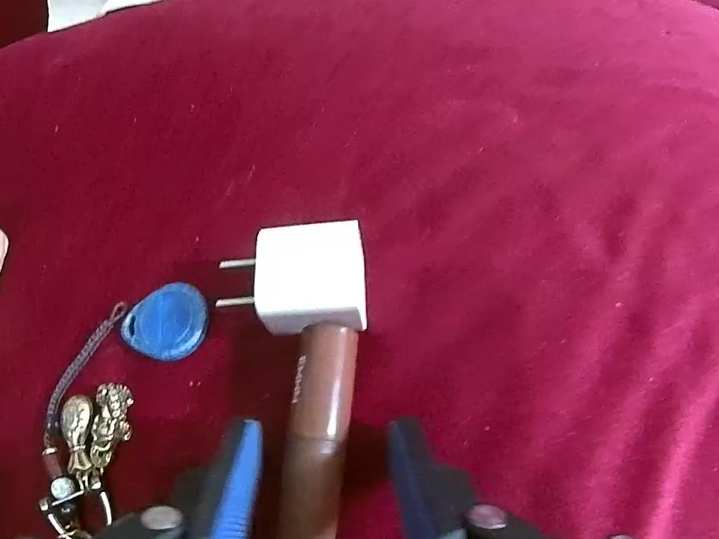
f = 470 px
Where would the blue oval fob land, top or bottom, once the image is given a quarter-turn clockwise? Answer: Top.
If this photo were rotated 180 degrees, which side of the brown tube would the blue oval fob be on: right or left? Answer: Right.
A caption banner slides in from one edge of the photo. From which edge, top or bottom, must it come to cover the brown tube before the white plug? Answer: Bottom.
